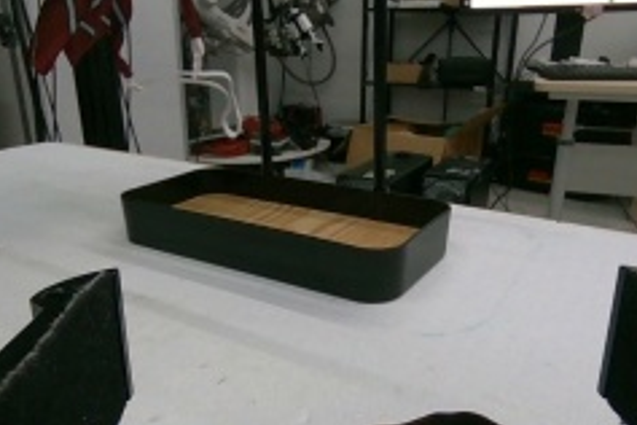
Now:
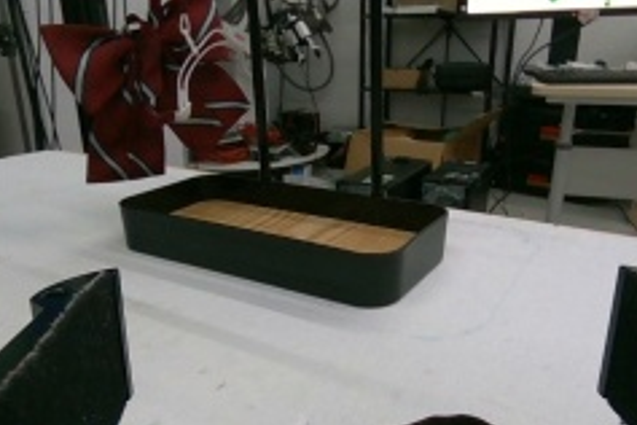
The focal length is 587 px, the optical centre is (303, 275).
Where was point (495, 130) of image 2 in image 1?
[497, 126]
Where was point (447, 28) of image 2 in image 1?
[450, 22]
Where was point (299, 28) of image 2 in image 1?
[301, 21]
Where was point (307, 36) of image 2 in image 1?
[309, 29]
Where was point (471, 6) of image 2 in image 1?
[474, 1]
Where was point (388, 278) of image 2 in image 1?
[391, 273]
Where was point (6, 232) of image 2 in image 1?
[7, 224]
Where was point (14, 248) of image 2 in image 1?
[15, 240]
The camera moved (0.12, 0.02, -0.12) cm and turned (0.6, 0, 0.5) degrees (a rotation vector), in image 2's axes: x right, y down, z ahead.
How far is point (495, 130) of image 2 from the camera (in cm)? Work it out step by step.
Same point in image 1: (497, 126)
Lens distortion: small
Corrected for the turn = (497, 126) rotated by (-0.6, 0, -0.5) degrees = (495, 131)
Parallax in y = 131 - 130 = 1 px, too small to triangulate
Depth: about 277.0 cm
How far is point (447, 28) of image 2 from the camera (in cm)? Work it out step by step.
Same point in image 1: (450, 22)
Lens distortion: small
Corrected for the turn = (450, 22) rotated by (-0.6, 0, -0.5) degrees = (447, 28)
Parallax in x = 447 - 447 = 0 px, too small to triangulate
Depth: about 306.0 cm
